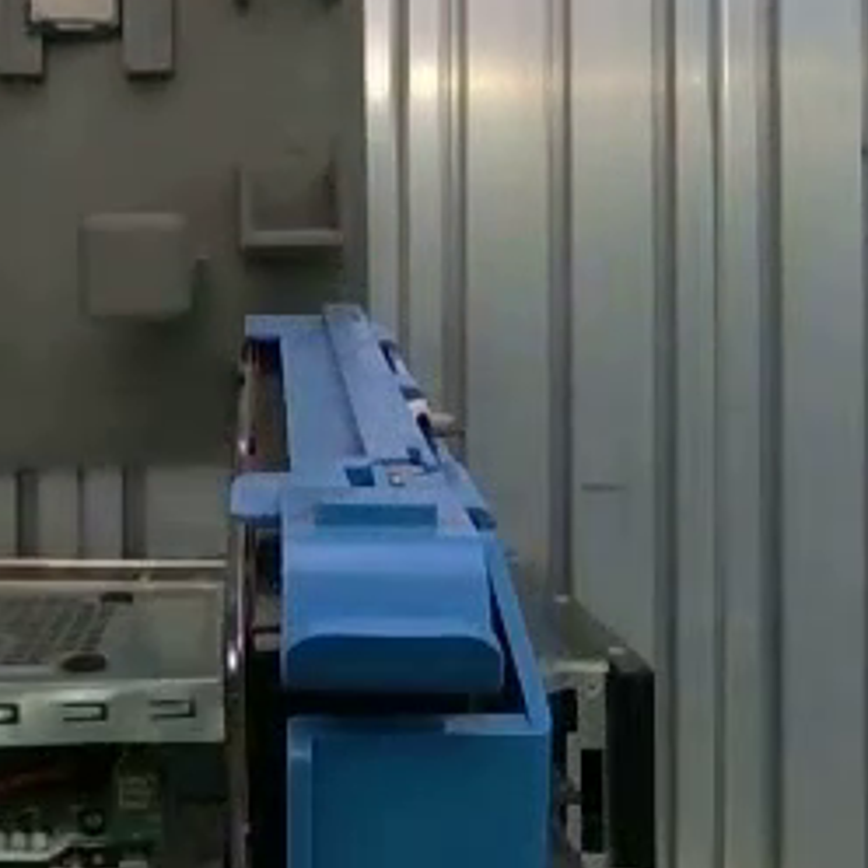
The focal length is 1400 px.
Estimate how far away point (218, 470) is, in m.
0.519
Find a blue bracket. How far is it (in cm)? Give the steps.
Location: (425, 799)
Edge pixels: (285, 687), (533, 662)
Apparent span = √((533 − 285)² + (687 − 662)²) = 249 px
Real span ≈ 2.1 cm
Distance = focal length × real span ÷ apparent span = 1400 × 2.1 ÷ 249 = 11.8 cm
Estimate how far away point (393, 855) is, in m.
0.110
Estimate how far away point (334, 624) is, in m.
0.110
